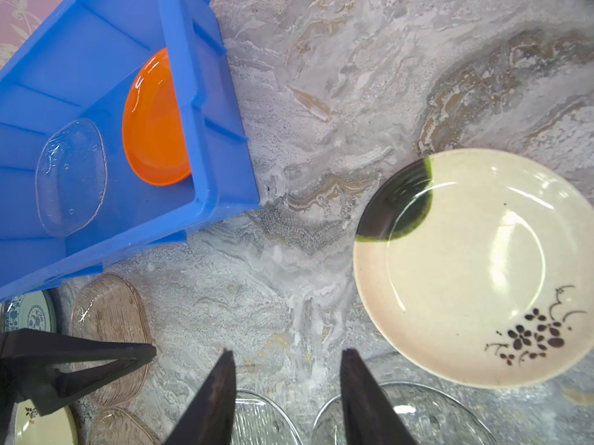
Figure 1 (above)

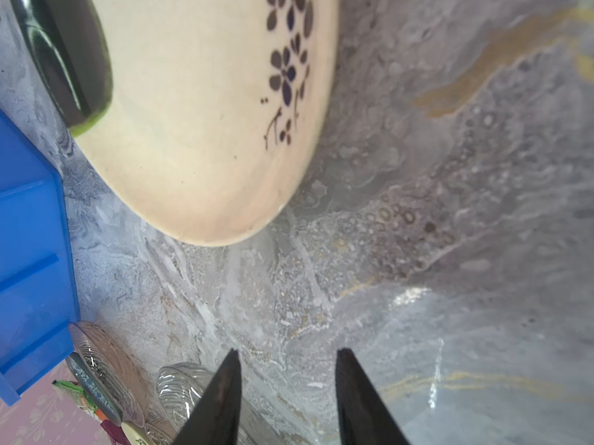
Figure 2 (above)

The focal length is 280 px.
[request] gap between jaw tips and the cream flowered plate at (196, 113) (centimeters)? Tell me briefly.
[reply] It measures 9.4 cm.
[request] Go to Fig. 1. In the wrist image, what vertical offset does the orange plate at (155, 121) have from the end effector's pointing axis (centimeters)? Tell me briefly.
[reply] 2.1 cm up relative to the gripper axis.
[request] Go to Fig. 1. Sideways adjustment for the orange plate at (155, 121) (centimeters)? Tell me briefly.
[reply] Looks like 15.3 cm left.
